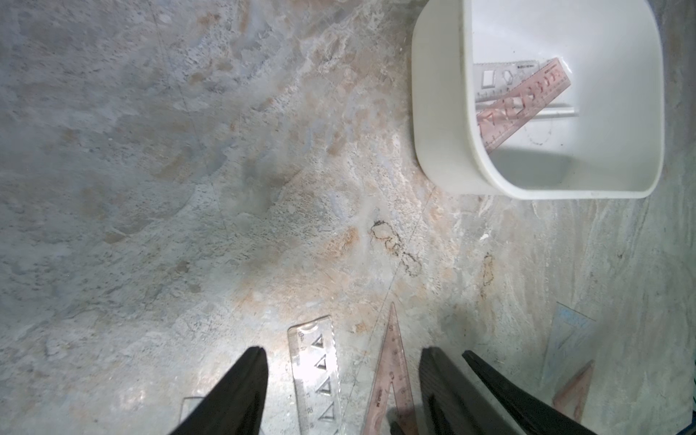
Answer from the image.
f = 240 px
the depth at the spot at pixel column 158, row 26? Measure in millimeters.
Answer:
132 millimeters
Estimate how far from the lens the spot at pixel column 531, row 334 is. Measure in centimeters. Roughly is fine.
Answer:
25 centimeters
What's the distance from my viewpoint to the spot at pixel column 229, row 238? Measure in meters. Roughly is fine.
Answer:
0.15 meters
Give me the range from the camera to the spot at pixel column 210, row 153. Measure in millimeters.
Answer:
141 millimeters
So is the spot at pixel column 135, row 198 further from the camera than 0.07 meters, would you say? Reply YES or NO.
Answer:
YES
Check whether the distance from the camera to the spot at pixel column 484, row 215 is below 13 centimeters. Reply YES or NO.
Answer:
NO
